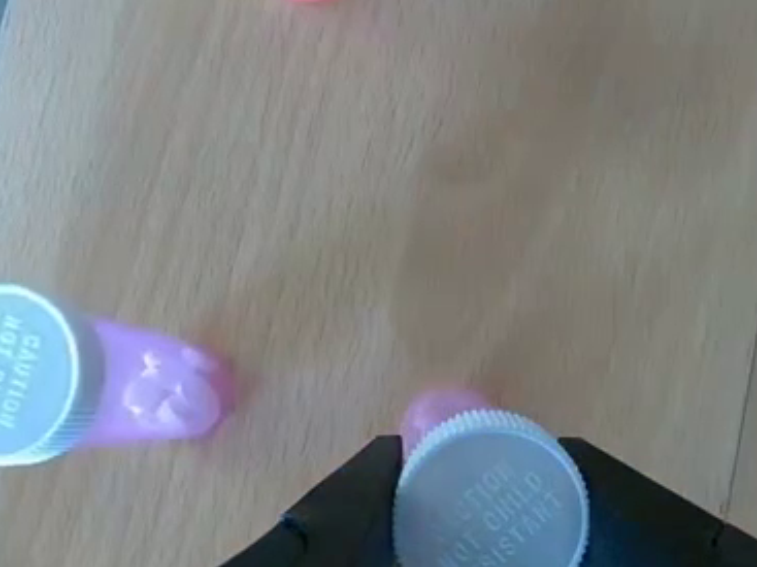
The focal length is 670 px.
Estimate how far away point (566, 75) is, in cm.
15.3
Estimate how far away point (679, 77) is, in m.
0.150
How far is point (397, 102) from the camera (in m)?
0.156
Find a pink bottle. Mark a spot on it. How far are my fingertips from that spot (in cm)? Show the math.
Where the fingertips would meet: at (491, 470), depth ≈ 11.0 cm
Pink bottle: at (485, 508), depth ≈ 8.6 cm
Forward = object depth − fingertip depth = 8.6 − 11.0 = -2.4 cm
Right of the fingertips ≈ -0.3 cm
Down from the fingertips ≈ 0.1 cm
Distance = √(forward² + right² + down²) = √((-2.4)² + (-0.3)² + 0.1²) = 2.4 cm
